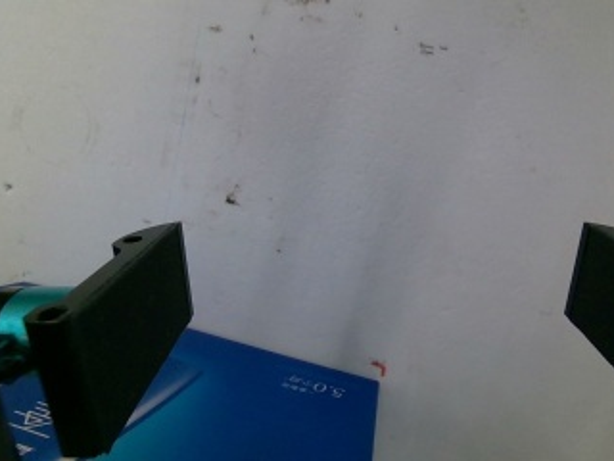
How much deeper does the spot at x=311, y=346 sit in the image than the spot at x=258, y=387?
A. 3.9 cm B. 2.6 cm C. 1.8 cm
A
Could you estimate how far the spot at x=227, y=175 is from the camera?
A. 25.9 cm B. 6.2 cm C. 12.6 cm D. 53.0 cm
A
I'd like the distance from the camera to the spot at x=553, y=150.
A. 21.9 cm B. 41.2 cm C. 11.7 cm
A
